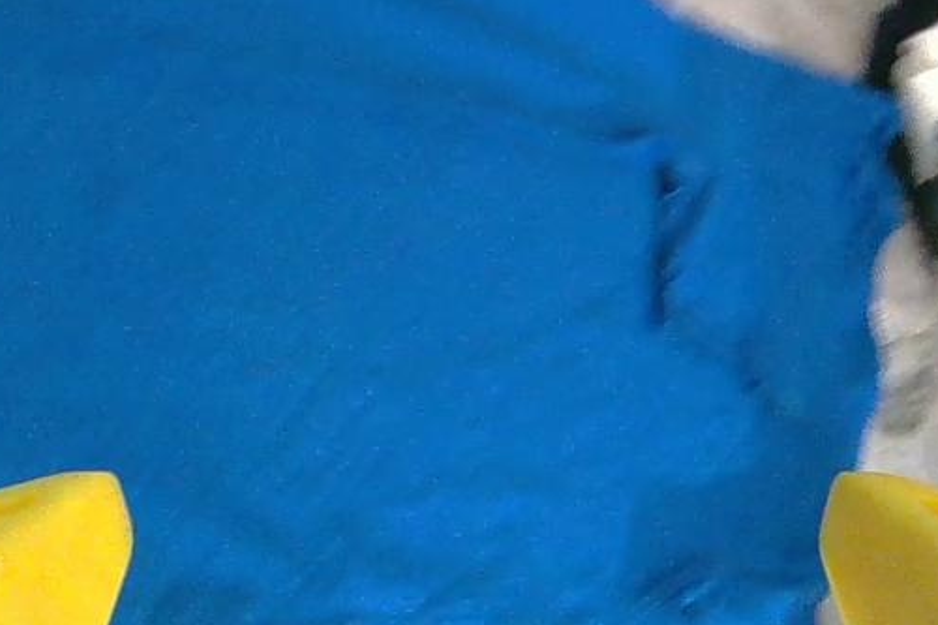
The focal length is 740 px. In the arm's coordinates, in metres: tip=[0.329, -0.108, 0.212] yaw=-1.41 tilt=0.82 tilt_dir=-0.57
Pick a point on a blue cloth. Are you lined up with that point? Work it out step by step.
Blue cloth: at (314, 209)
Where the gripper would land if it went straight down: (142, 397)
Offset right in the picture ~ 0.061 m
Offset up in the picture ~ 0.072 m
Picture right, in the arm's axes = (cos(yaw), sin(yaw)) = (cos(-1.41), sin(-1.41)) = (0.160, -0.987)
Picture up, in the arm's axes = (-sin(yaw), cos(yaw)) = (0.987, 0.160)
Move = offset right * picture right + offset up * picture up = 0.061 * (0.160, -0.987) + 0.072 * (0.987, 0.160) = (0.081, -0.049) m
Goal = tip + move = (0.329, -0.108) + (0.081, -0.049) = (0.410, -0.157) m
Distance to move = sqrt(0.081**2 + (-0.049)**2) = 0.095 m
Lined up (within 0.02 m)? 0.095 >= 0.02, so no
